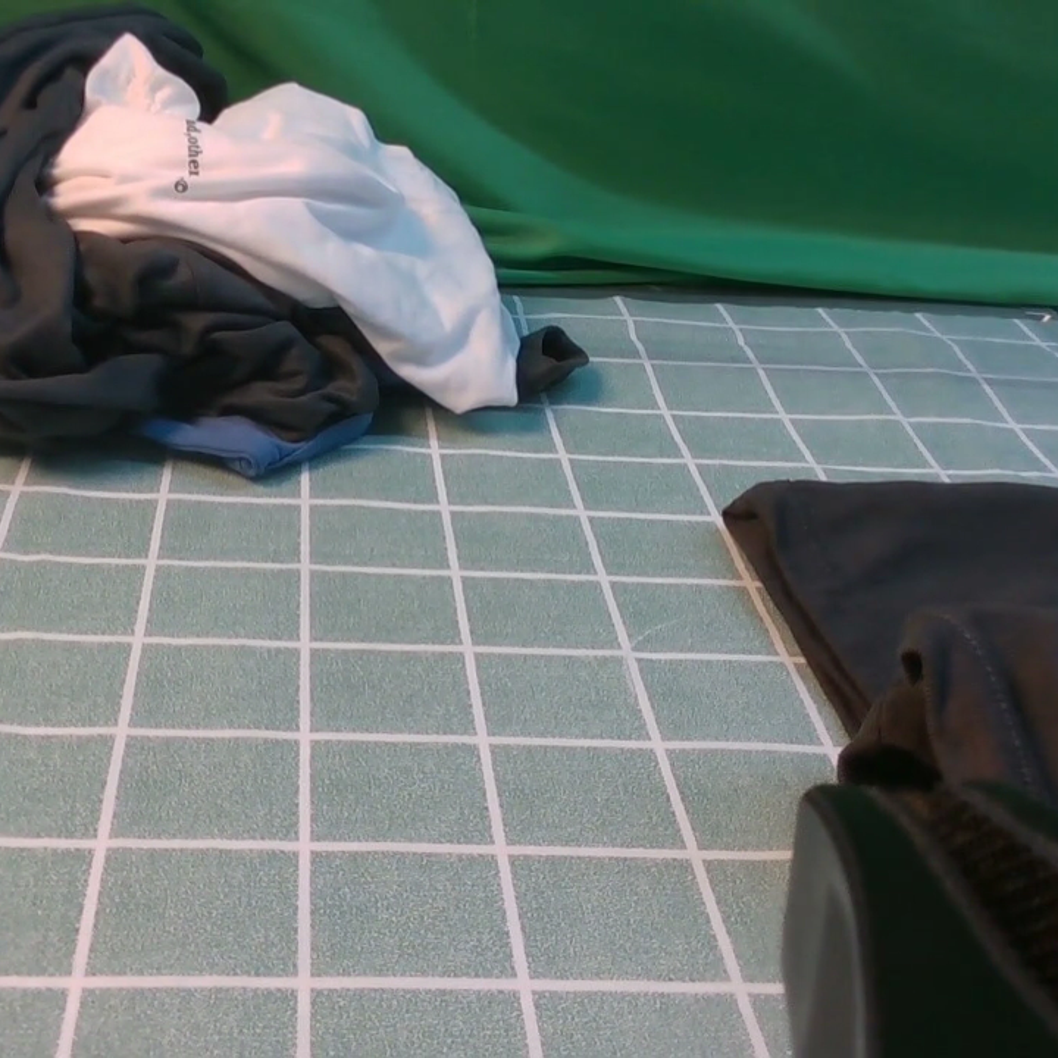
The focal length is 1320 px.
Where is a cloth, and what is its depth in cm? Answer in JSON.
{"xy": [274, 185], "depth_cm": 47.3}
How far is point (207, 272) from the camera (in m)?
0.456
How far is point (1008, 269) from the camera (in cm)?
65.2
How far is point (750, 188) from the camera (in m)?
0.646
